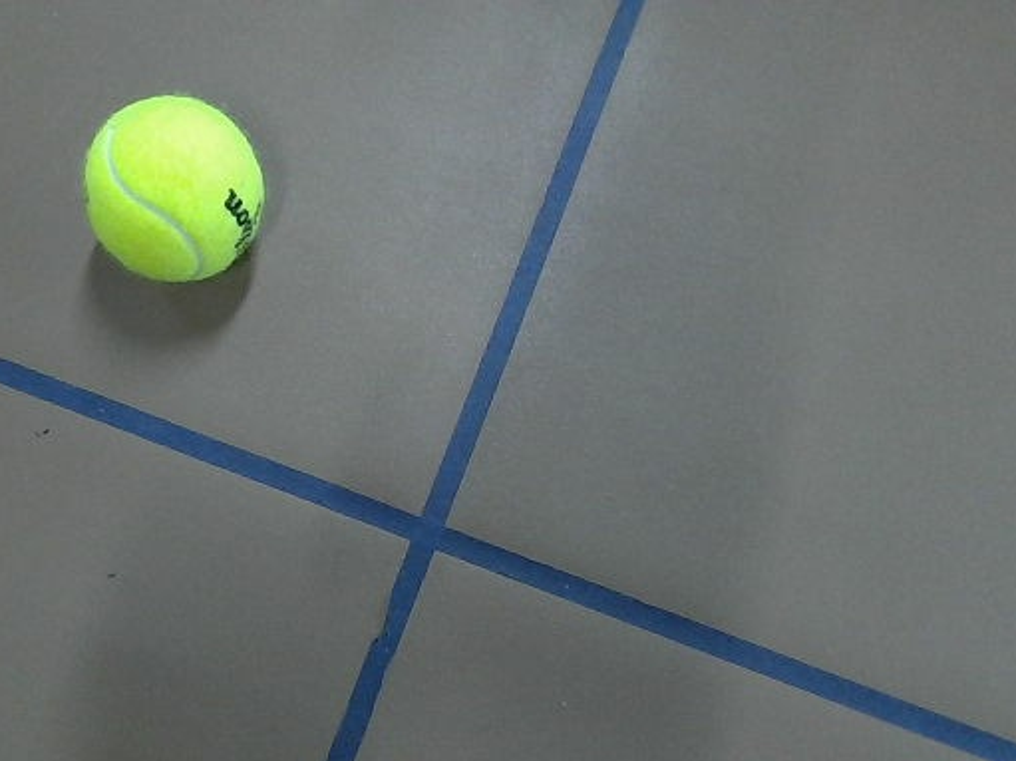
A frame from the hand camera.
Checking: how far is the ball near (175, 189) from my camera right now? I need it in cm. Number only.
32.3
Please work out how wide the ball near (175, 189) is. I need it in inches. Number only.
2.5
